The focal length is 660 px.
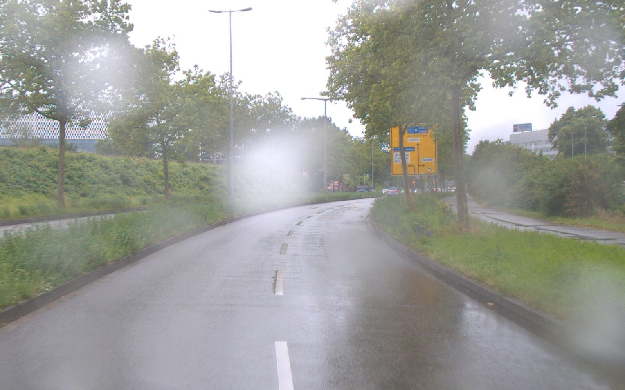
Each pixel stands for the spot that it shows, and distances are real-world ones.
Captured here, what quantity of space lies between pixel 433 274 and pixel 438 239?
4.59m

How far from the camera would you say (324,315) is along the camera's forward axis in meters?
8.00

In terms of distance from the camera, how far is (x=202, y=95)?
4783 cm

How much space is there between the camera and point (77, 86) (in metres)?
31.6

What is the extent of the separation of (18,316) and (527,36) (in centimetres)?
1409

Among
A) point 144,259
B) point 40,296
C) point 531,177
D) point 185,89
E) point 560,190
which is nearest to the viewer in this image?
point 40,296

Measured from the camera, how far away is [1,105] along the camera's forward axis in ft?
103

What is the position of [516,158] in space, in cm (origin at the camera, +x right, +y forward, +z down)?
(1416, 4652, -245)

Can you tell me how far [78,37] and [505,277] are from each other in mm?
27025

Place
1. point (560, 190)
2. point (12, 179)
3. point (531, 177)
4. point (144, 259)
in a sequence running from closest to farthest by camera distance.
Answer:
point (144, 259), point (560, 190), point (531, 177), point (12, 179)

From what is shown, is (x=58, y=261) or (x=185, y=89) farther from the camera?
(x=185, y=89)

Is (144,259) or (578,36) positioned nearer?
(144,259)

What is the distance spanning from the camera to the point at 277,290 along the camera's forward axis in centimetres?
991

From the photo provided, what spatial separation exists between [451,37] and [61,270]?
10.1m

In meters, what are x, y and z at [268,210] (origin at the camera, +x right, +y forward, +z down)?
(-2.62, 38.70, 0.85)

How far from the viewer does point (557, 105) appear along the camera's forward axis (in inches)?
836

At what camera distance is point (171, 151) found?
5196 cm

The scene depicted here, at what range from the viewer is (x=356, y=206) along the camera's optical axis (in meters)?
42.4

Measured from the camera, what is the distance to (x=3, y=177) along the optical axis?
2208 inches

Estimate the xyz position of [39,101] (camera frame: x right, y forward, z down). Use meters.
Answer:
(-14.36, 34.24, -4.69)

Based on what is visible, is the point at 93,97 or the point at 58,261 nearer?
the point at 58,261

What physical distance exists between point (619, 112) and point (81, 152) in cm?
5992

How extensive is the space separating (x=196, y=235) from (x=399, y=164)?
932 inches
